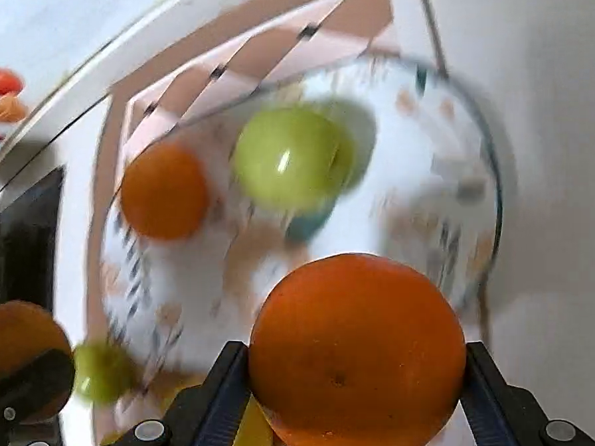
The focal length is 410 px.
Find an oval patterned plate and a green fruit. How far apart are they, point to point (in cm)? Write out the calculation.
Oval patterned plate: pixel (424, 204), depth ≈ 19.0 cm
Green fruit: pixel (291, 159), depth ≈ 17.3 cm
Offset in the image plane ≈ 6.2 cm
Depth offset = 19.0 - 17.3 = 1.7 cm
Straight-line distance = √(offset in the image plane² + depth offset²) = √(6.2² + 1.7²) = 6.4 cm
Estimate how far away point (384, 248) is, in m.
0.196
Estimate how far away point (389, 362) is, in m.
0.088
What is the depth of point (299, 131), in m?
0.172
